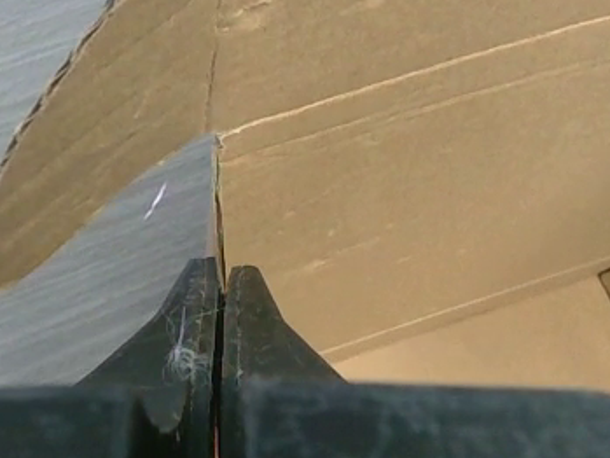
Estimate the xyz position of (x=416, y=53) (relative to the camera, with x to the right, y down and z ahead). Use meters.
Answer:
(0.023, -0.036, 0.143)

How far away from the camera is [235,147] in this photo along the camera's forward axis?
0.143 meters

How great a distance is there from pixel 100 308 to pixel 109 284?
0.014 meters

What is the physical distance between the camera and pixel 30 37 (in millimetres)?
407

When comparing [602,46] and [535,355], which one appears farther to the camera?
[535,355]

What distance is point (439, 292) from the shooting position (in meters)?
0.317

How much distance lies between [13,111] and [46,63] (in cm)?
3.7

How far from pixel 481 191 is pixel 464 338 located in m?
0.181

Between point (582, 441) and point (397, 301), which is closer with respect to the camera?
point (582, 441)

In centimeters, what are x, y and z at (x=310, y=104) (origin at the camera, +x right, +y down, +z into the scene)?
(0.1, -2.6, 14.2)

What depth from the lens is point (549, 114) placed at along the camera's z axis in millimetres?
194

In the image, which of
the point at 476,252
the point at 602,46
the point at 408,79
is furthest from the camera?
the point at 476,252

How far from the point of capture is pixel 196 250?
390 millimetres

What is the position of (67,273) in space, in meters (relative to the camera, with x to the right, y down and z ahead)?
(-0.133, 0.025, 0.375)

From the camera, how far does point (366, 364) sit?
1.234 feet

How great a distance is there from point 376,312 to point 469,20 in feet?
0.606

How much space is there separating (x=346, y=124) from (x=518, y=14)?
4.2 centimetres

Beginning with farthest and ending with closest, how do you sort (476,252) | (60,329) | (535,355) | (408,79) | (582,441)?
(535,355) → (60,329) → (476,252) → (408,79) → (582,441)

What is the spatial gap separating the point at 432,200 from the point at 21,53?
302mm

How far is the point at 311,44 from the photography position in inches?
4.93

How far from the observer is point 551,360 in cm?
39.4

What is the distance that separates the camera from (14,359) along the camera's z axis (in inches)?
14.13

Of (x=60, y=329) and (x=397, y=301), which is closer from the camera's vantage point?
(x=397, y=301)
